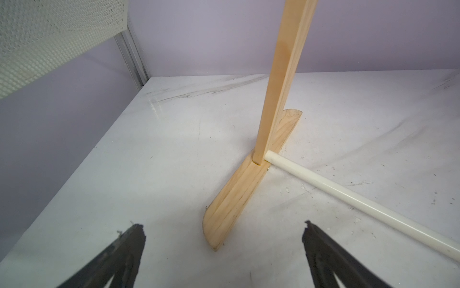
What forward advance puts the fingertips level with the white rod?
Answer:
3.9 centimeters
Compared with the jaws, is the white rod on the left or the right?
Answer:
Right
